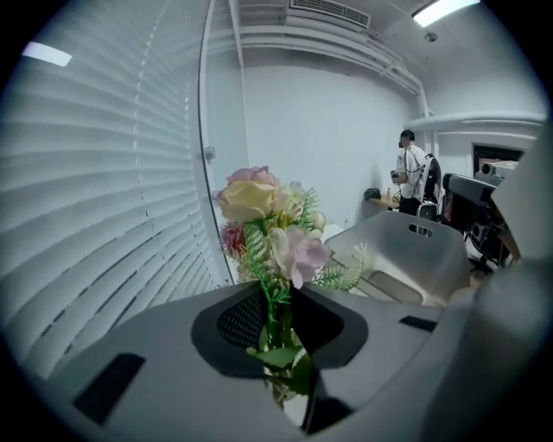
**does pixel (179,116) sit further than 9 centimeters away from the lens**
Yep

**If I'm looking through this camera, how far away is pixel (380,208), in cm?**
191.8

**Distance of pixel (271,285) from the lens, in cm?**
7.4

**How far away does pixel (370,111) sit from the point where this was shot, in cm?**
140.6

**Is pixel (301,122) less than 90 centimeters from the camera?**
Nope

